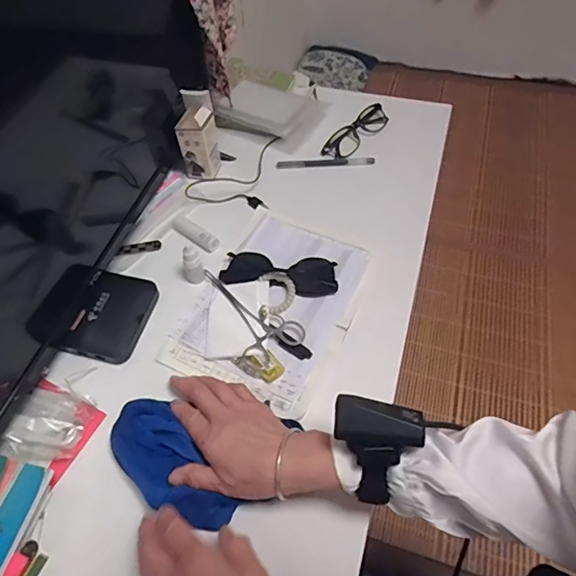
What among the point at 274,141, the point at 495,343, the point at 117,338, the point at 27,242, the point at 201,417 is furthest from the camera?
the point at 495,343

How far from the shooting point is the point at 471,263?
1.13 meters

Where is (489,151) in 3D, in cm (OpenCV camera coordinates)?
(51.3, -35.0, 127.8)

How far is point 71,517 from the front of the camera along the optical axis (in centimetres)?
47.5

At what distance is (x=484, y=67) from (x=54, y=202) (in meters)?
1.47

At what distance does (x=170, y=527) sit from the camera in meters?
0.39

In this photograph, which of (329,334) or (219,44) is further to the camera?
(219,44)

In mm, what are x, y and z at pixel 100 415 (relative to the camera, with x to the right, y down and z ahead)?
(-196, 133, 512)

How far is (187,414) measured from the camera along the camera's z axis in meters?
0.48

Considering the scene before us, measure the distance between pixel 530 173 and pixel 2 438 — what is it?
4.121 feet

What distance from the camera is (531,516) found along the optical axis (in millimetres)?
379

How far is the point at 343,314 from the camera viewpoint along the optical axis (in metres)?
0.58

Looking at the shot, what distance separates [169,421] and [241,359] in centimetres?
10.0

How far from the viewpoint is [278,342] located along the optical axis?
552 mm

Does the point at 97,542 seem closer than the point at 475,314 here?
Yes

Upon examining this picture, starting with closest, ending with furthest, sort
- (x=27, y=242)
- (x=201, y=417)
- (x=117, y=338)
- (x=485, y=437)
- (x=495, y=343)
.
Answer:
(x=485, y=437)
(x=201, y=417)
(x=117, y=338)
(x=27, y=242)
(x=495, y=343)

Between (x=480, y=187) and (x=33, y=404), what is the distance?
3.602 feet

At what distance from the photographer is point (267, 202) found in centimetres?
67.5

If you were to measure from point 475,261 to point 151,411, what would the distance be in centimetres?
86.7

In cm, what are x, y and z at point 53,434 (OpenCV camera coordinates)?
(-23.0, 14.3, 47.9)

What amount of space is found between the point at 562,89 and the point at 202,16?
145.8cm

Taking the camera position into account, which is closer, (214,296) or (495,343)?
(214,296)

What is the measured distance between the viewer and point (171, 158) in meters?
0.68
